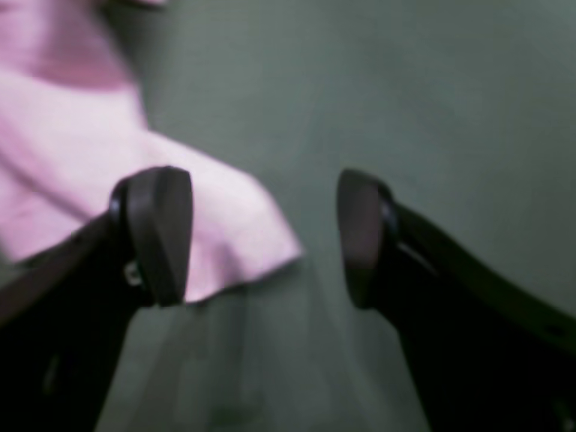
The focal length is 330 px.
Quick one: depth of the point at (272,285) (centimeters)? ~17.0 cm
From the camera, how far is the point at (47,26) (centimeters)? ~15.4 cm
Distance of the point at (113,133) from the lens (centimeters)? ~16.1 cm
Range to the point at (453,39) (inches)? ~6.9 in
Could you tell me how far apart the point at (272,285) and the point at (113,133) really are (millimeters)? ~113 mm
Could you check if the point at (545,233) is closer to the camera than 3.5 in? no
